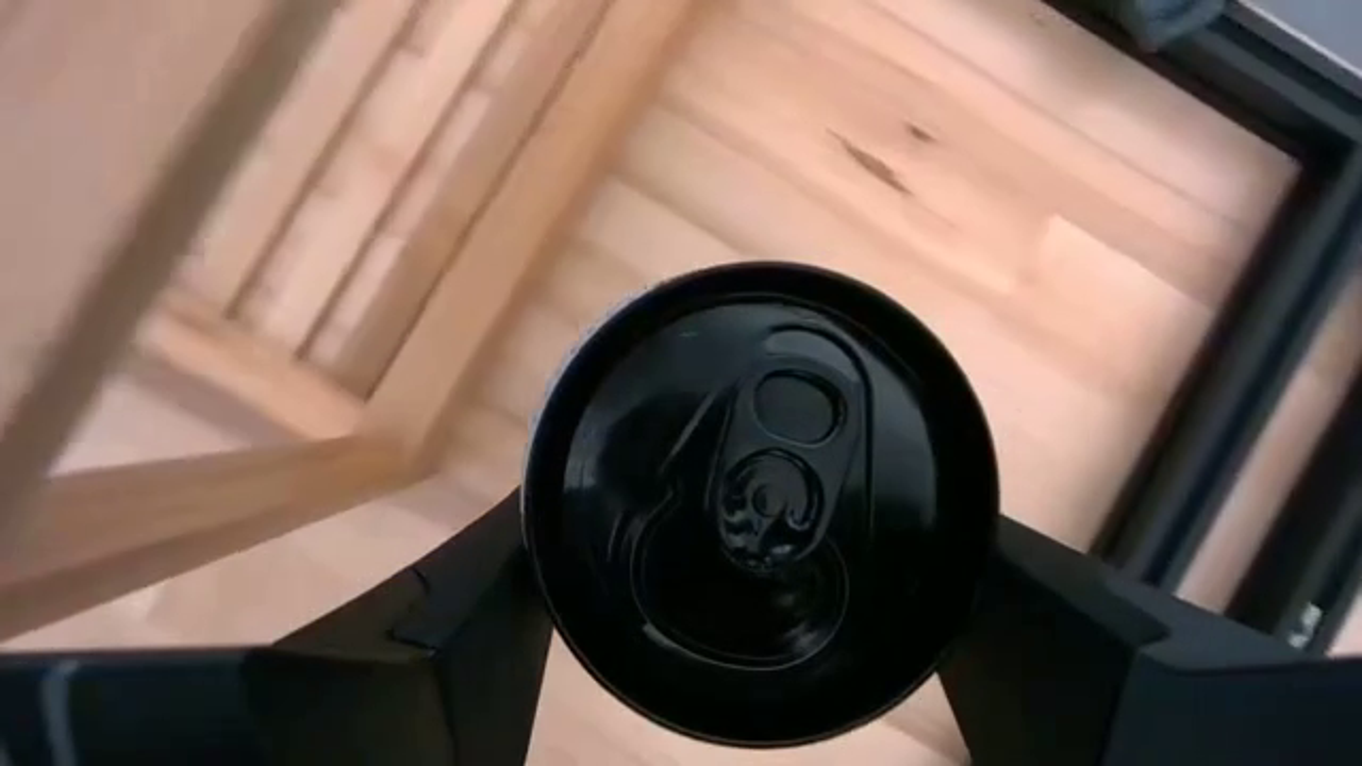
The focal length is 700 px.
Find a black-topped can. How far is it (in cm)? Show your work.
Pixel: (758, 490)
Edges: (535, 434), (980, 572)
Size in pixels = sqrt((980 - 535)**2 + (572 - 434)**2) = 466 px
Physical size ~ 5.6 cm
Distance from the camera = focal length * physical size / size in pixels = 700 * 5.6 / 466 = 8.4 cm
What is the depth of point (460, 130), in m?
0.230
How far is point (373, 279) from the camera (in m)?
0.228
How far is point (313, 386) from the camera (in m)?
0.215
